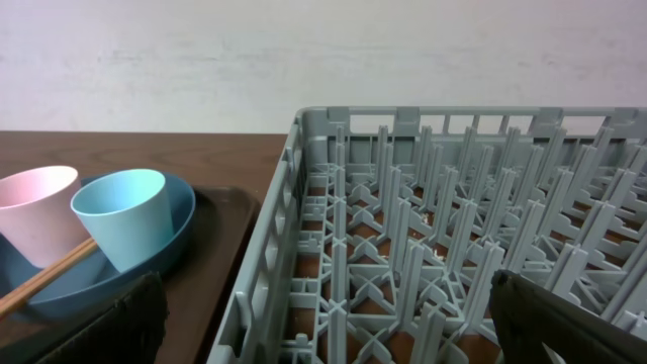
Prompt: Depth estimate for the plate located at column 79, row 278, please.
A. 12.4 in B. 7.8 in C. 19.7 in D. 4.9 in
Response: A

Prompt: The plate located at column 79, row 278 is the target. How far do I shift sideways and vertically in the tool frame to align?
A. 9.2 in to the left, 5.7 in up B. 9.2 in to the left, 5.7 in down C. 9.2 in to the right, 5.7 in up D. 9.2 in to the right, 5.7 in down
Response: B

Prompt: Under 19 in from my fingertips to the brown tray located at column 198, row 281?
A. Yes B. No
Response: A

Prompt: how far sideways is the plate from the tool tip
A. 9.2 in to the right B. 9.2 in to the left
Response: B

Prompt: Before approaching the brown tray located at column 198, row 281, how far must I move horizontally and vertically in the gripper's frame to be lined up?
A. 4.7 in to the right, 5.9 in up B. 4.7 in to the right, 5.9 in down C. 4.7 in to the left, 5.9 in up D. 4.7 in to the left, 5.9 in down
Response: D

